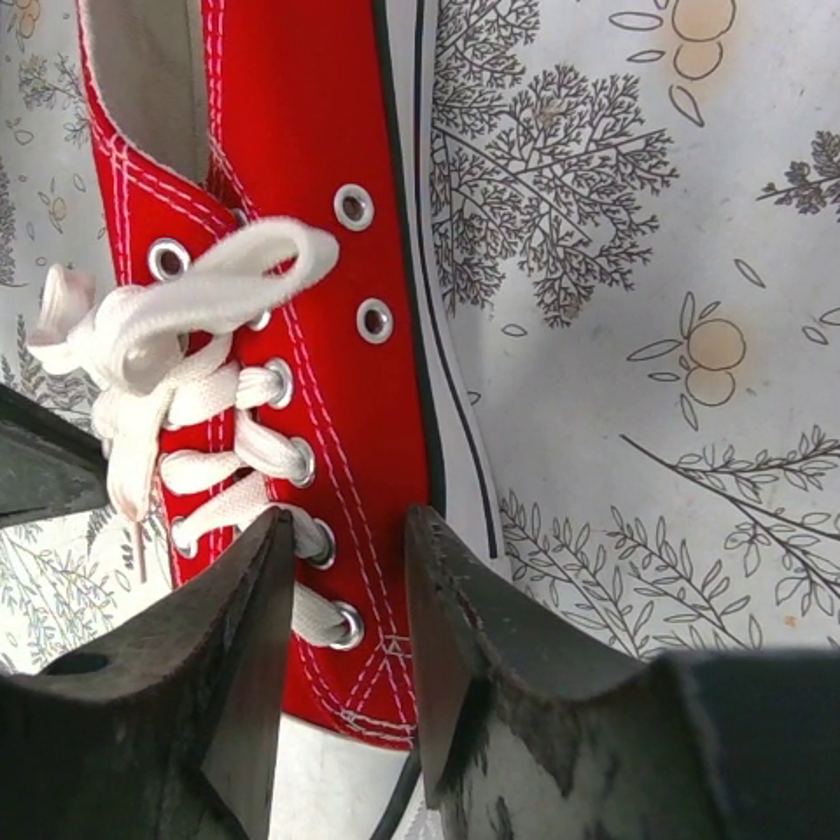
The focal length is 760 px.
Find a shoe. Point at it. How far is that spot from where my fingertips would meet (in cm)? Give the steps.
Where the fingertips would meet: at (347, 522), depth ≈ 14.9 cm
Shoe: at (265, 354), depth ≈ 14.5 cm
Forward = object depth - fingertip depth = 14.5 - 14.9 = -0.4 cm
Right of the fingertips ≈ -1.6 cm
Down from the fingertips ≈ -3.2 cm
Distance = √(forward² + right² + down²) = √((-0.4)² + (-1.6)² + (-3.2)²) = 3.6 cm
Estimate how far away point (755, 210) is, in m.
0.135
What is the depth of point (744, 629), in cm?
14.6
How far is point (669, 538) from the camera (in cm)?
15.2
